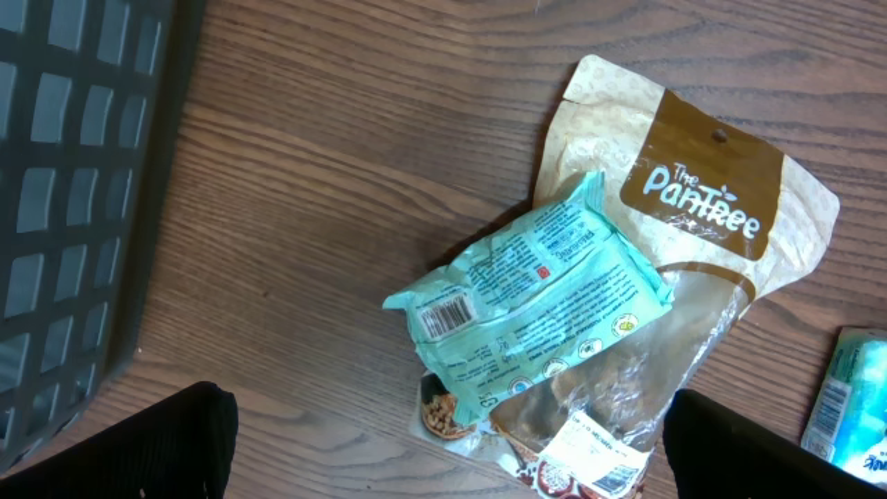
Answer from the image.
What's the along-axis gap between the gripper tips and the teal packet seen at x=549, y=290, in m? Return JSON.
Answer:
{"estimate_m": 0.114}
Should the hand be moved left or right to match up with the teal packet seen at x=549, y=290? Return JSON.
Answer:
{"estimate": "right"}
